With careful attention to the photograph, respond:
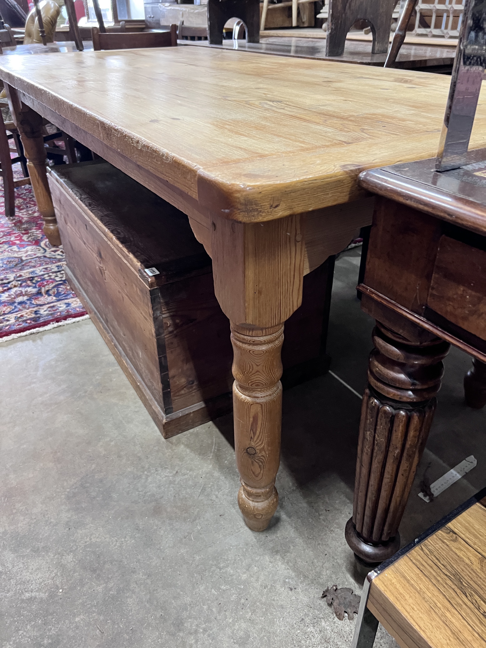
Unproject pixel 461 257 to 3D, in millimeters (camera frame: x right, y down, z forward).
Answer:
(219, -67, 462)

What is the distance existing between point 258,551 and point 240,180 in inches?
30.4

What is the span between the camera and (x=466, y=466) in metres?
1.12

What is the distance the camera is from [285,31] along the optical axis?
10.9ft

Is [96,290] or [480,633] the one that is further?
[96,290]

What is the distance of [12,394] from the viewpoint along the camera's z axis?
1391 mm

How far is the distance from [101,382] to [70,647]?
753 millimetres

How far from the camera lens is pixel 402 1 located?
1791mm

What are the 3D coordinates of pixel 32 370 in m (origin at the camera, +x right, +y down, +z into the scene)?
(-0.68, 0.15, 1.49)

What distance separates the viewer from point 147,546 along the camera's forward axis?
3.14 ft

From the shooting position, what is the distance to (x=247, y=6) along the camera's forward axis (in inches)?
90.1

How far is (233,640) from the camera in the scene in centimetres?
80

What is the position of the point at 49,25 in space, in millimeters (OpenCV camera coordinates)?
(-1452, -2239, 3451)

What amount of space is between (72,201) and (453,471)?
4.38 ft

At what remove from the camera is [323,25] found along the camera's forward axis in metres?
2.90

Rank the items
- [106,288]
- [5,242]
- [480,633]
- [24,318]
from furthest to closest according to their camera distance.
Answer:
[5,242]
[24,318]
[106,288]
[480,633]

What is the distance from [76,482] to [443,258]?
98 cm

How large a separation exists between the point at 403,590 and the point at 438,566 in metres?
0.05

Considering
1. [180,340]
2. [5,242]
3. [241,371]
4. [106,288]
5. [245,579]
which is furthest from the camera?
[5,242]

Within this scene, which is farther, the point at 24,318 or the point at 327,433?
the point at 24,318

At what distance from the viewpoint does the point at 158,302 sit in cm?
103

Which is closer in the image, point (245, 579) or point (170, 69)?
point (245, 579)

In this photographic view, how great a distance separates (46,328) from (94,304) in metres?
0.21
